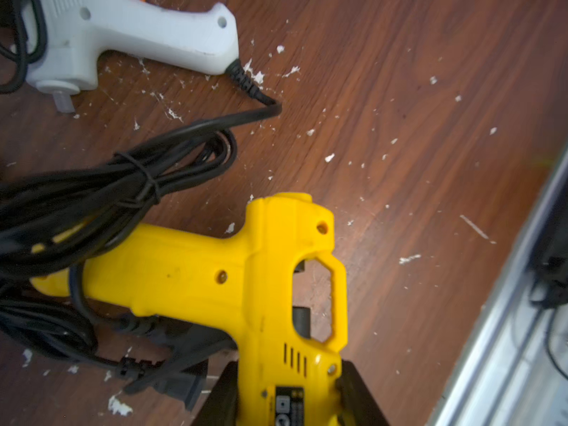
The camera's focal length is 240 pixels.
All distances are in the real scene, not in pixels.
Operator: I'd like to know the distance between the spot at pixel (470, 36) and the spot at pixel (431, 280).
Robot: 185 millimeters
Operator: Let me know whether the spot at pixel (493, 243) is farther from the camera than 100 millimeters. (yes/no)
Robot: yes
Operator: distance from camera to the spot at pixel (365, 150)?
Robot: 176 millimeters
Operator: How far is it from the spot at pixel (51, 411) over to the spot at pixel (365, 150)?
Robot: 244 millimeters
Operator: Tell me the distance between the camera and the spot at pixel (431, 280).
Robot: 182 millimeters
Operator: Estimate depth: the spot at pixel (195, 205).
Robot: 146 millimeters
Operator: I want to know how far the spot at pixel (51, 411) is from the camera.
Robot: 124 millimeters
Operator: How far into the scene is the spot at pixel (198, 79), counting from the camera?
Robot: 153 millimeters
